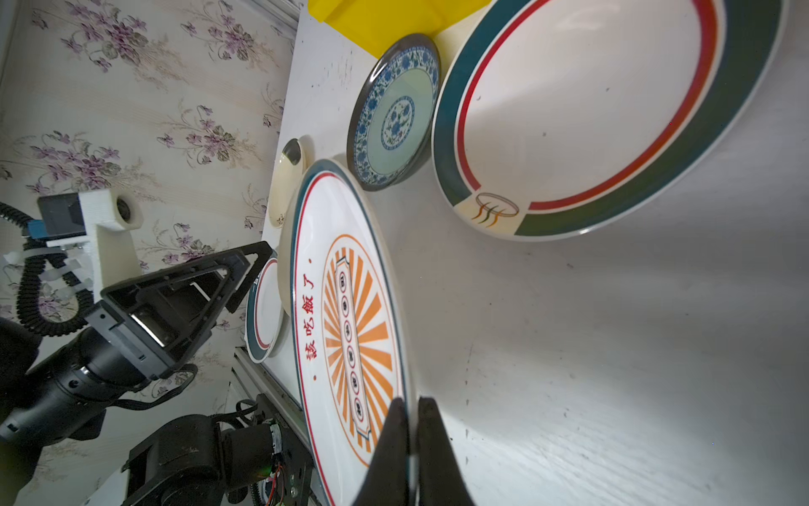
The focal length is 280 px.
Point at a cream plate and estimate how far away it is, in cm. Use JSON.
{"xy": [591, 97], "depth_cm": 16.4}
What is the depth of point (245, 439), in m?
0.361
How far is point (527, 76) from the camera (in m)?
0.195
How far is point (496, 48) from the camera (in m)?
0.214
